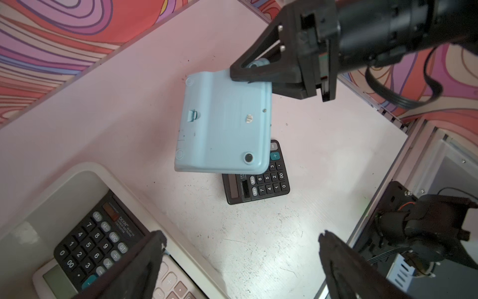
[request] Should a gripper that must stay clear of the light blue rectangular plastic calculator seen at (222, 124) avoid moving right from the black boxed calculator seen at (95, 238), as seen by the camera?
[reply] Yes
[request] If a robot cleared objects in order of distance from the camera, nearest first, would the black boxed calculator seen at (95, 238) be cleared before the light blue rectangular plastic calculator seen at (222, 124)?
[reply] No
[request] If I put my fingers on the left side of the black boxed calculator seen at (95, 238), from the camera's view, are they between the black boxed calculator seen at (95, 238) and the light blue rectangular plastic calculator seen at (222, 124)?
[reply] No
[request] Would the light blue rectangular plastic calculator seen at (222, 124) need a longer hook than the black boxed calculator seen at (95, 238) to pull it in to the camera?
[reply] No
